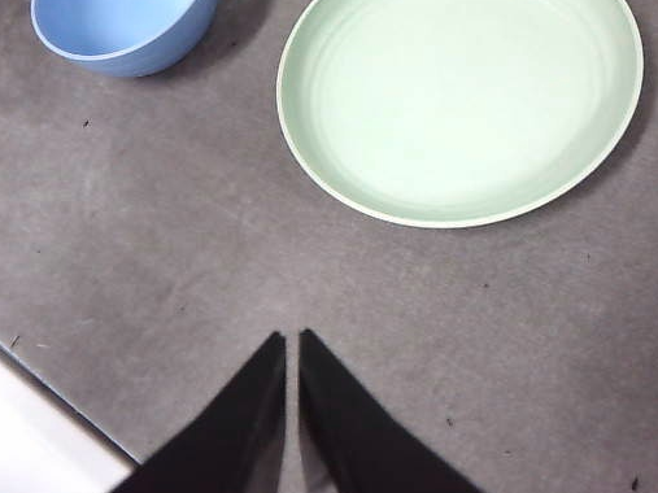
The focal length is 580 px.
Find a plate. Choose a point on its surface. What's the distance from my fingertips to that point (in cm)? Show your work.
Where the fingertips would meet: pixel (294, 350), depth ≈ 12.3 cm
Plate: pixel (458, 81), depth ≈ 35.0 cm
Forward = object depth − fingertip depth = 35.0 − 12.3 = 22.7 cm
Right of the fingertips ≈ 10.0 cm
Down from the fingertips ≈ -10.7 cm
Total distance = √(forward² + right² + down²) = √(22.7² + 10.0² + (-10.7)²) = 27.0 cm
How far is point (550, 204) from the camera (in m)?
0.31
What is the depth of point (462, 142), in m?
0.33
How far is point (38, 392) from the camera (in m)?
0.35
